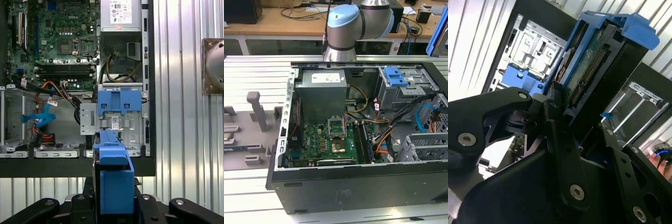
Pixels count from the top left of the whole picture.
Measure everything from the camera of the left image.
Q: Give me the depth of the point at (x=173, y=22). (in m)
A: about 0.548 metres
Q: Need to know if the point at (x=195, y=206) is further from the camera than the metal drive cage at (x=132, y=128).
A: no
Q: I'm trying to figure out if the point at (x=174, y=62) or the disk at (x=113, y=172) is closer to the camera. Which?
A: the disk at (x=113, y=172)
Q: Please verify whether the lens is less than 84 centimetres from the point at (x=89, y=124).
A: yes
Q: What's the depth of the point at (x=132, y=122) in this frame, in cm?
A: about 35.8 centimetres
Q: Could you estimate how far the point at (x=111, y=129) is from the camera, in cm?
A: about 35.5 centimetres
